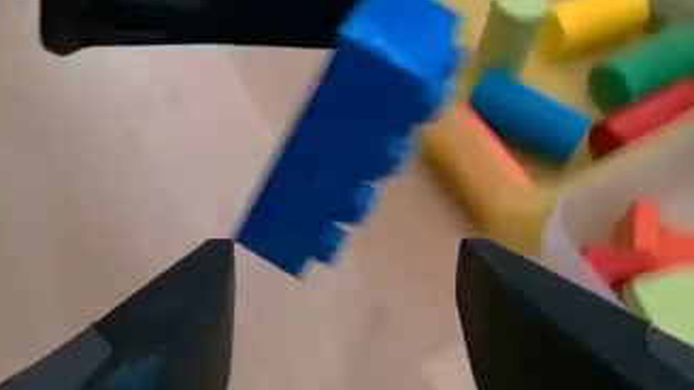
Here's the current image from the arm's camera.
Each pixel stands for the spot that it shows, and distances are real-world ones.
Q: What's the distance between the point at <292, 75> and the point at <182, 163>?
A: Approximately 87 mm.
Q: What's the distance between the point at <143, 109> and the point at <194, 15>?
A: Approximately 253 mm.
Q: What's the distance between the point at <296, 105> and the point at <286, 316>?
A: Approximately 127 mm.
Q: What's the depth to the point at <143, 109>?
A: Approximately 392 mm.
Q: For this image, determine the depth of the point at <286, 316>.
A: Approximately 338 mm.
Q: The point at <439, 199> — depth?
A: Approximately 377 mm.
